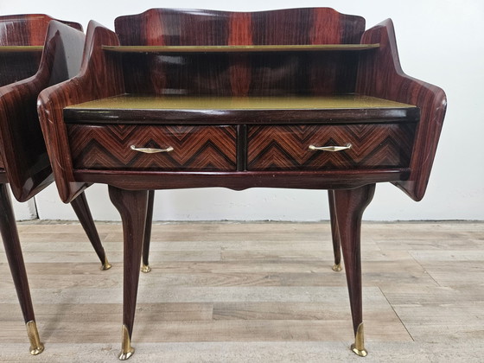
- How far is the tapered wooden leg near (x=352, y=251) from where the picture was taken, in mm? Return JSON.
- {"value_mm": 695}
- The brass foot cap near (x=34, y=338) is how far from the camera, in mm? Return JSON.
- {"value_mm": 747}
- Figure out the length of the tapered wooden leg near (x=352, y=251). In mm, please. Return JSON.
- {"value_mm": 270}
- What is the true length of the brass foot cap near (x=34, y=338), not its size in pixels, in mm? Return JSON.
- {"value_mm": 60}
